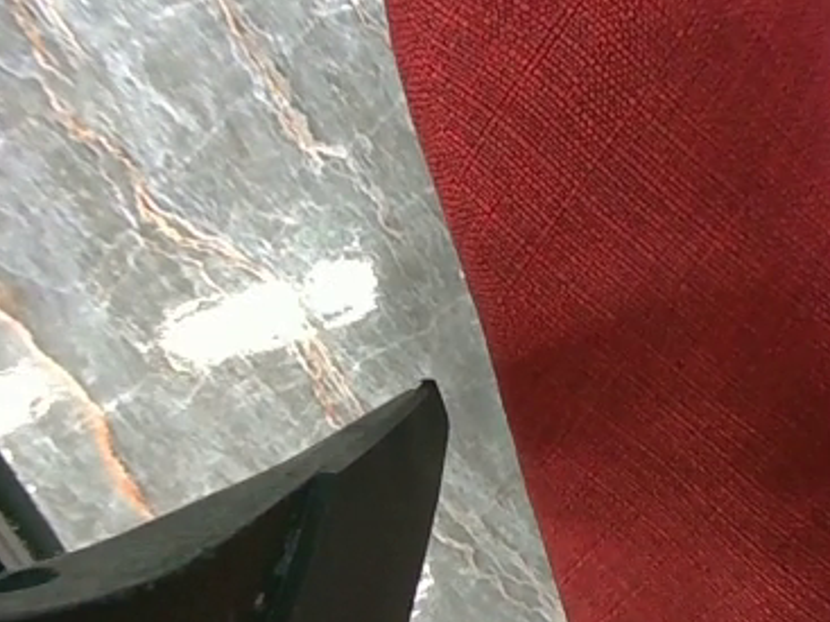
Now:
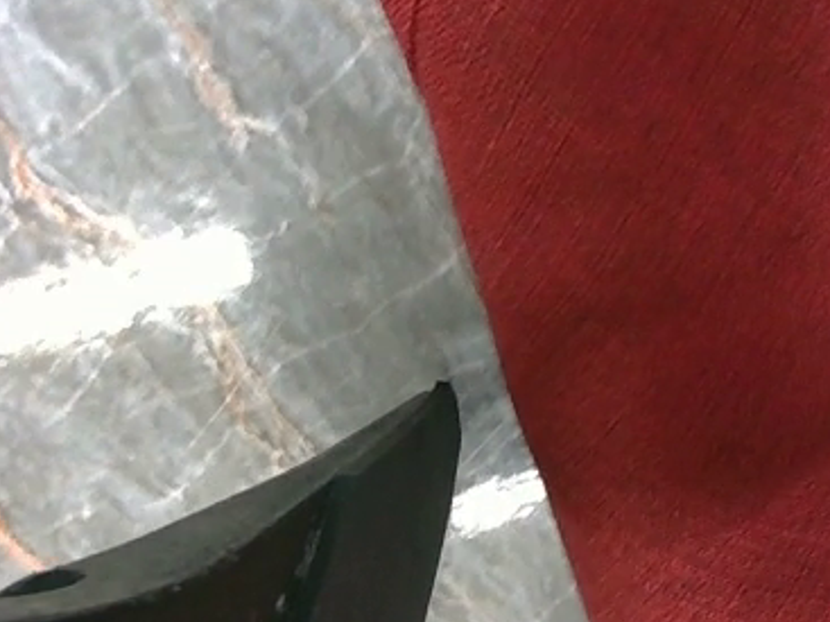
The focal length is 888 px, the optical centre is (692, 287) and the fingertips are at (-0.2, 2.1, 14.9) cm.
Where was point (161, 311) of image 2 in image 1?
[259, 315]
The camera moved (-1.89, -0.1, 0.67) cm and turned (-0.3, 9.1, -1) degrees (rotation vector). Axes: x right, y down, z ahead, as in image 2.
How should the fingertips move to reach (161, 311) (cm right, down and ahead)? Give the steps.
In image 1: (259, 315)
Lens distortion: small
With the camera's turn undone = (259, 315) rotated by (0.3, -9.1, 1) degrees = (68, 303)
Parallax in x = 68 - 161 = -93 px
Pixels from centre = 68 - 692 = -624 px
Depth = (focal length × move right - pixels from centre × move ahead) / parallax = (888 × (-1.89) - (-624) × 0.67) / (-93) = (-1678.32 - (-418.08)) / (-93) = -1260.24 / (-93) = 13.6 cm
Right of the camera = (x - centre x) × depth / focal length = (161 - 692) × 13.6 / 888 = -8.1 cm
Down from the camera = (y - centre y) × depth / focal length = (311 - 287) × 13.6 / 888 = 0.4 cm
Offset = (right, down, depth) - fingertips = (-8.1, 0.4, 13.6) - (-0.2, 2.1, 14.9) = (-7.9, -1.7, -1.3) cm
If I closed now, would that point be between the fingertips? no
